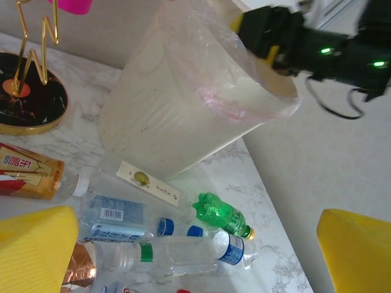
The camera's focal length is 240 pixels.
What distance is the spot at (x=56, y=224) from the camera at, in inches? Answer in JSON.
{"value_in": 3.3}
What's the camera depth reading for the desk at (x=265, y=198), in inches? Answer in JSON.
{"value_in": 29.2}
How much distance separates the camera from the spot at (x=75, y=18), in inches? Answer in JSON.
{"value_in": 18.9}
In terms of distance from the camera, does the spot at (x=38, y=10) exceed the spot at (x=180, y=70)? Answer in JSON.
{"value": true}
How far does the spot at (x=73, y=68) lie from the point of view of this shot, in inches? Answer in JSON.
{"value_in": 19.9}
How far is the spot at (x=115, y=110) from where the picture was taken, in inches? Answer in JSON.
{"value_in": 16.2}
I want to know how far the spot at (x=337, y=265) is from the camera. Use inches. Answer in JSON.
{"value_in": 3.3}
